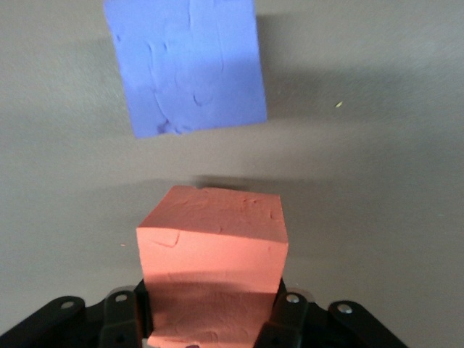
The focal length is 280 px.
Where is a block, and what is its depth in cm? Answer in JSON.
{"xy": [213, 244], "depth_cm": 11.8}
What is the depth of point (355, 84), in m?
0.17
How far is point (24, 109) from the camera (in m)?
0.18
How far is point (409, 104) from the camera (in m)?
0.18
